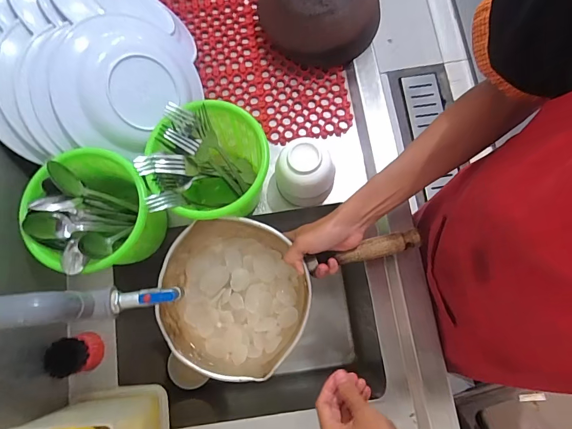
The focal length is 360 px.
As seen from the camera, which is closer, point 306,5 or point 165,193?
point 165,193

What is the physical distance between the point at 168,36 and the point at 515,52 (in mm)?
471

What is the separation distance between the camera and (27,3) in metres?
0.553

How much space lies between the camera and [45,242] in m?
0.459

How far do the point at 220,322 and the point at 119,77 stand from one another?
36.7 centimetres

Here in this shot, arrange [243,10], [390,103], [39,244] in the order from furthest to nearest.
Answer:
[390,103]
[243,10]
[39,244]

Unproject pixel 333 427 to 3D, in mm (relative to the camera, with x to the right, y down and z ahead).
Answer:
(52, 234, 400)

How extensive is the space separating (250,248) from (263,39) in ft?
1.268

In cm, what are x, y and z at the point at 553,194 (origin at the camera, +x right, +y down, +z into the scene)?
(17.2, -1.3, 23.5)

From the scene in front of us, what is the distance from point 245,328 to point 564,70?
0.466 m

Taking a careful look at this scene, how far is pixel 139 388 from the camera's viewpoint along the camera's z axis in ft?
1.771

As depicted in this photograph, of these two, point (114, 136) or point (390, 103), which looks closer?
point (114, 136)

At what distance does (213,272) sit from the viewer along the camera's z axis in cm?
52.7

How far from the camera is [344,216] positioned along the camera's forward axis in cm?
44.9

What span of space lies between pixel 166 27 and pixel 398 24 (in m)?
1.285

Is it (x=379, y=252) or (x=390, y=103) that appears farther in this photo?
(x=390, y=103)

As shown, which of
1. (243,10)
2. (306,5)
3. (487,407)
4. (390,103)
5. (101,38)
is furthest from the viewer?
(390,103)

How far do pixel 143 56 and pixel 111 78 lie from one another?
2.29 inches

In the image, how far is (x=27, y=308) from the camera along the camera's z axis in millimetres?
296

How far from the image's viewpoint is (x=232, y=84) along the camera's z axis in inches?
25.36

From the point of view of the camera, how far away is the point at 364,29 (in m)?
0.591

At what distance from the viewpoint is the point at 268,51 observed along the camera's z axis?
2.151ft

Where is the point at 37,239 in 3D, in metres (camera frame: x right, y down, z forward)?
(-0.307, 0.031, 0.451)
